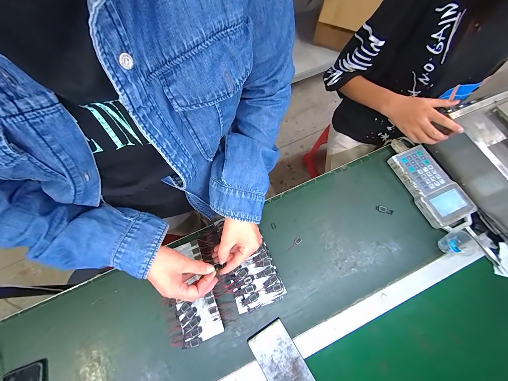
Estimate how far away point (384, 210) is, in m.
0.55
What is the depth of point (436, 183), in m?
0.54
